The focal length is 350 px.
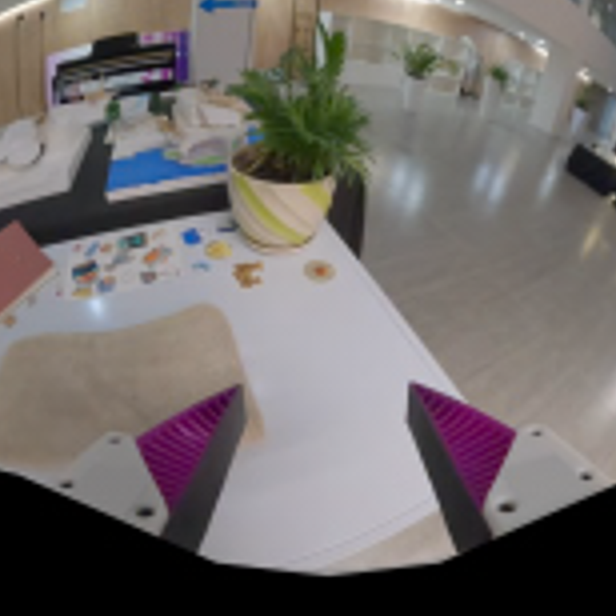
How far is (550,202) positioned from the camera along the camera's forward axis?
294.1cm

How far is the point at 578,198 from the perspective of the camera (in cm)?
322.5

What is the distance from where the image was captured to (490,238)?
2.272m

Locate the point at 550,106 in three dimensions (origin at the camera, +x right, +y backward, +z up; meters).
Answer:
(4.736, -4.718, 3.774)

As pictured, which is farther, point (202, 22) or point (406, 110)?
point (406, 110)

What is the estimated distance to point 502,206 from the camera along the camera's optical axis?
8.758 ft

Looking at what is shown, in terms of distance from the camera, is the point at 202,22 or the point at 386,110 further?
the point at 386,110

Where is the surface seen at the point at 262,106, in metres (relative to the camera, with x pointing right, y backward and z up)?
(-0.066, -0.412, 0.268)

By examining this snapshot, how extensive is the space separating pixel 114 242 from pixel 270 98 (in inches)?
14.80

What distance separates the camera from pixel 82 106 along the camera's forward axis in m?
1.003

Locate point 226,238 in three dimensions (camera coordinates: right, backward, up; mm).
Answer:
(-146, -600, 121)

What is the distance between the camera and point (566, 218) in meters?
2.743

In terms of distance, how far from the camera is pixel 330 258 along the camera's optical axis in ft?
1.936

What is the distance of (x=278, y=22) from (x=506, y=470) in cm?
598.0

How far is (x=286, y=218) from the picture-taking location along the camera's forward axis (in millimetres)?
502

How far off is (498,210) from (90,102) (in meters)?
3.006

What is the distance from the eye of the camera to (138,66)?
8.283 feet

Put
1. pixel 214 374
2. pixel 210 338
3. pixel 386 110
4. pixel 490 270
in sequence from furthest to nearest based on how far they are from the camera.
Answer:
pixel 386 110 > pixel 490 270 > pixel 210 338 > pixel 214 374

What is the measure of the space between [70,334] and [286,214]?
1.202 feet

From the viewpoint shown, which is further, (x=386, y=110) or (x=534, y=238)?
(x=386, y=110)

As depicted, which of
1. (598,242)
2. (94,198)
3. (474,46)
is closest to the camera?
(94,198)

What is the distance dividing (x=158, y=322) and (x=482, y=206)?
2.891m

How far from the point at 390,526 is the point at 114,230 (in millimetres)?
756
